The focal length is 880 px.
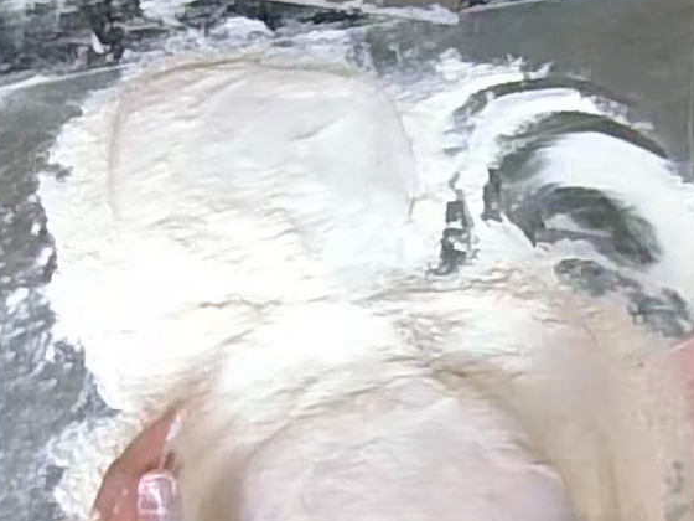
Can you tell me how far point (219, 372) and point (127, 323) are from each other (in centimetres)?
6.7

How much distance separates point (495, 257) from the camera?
582mm

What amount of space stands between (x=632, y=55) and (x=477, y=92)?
4.50 inches

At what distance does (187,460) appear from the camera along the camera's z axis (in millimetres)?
515

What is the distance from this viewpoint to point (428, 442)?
1.628 feet

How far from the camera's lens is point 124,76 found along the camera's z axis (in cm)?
61.6

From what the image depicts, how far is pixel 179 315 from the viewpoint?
53.7 cm

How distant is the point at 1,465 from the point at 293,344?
0.618ft

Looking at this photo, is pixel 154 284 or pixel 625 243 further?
pixel 625 243

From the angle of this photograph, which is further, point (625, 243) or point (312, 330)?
point (625, 243)

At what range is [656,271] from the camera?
587mm

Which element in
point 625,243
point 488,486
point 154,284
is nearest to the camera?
point 488,486

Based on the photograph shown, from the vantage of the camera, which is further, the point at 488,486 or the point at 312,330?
the point at 312,330

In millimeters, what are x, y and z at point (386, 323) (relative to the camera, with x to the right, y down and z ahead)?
(23, 37, 545)

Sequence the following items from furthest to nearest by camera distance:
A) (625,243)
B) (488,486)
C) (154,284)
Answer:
(625,243)
(154,284)
(488,486)

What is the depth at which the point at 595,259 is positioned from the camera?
23.14 inches

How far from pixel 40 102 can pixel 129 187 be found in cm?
11.4

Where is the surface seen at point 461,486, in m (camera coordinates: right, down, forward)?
(0.059, 0.118, 0.485)

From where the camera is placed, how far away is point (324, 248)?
1.744 ft

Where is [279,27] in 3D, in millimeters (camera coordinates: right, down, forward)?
(-50, -172, 635)

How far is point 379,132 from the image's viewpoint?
57.7 cm

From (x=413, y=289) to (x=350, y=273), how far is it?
4.9 cm

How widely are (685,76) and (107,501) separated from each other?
18.49 inches
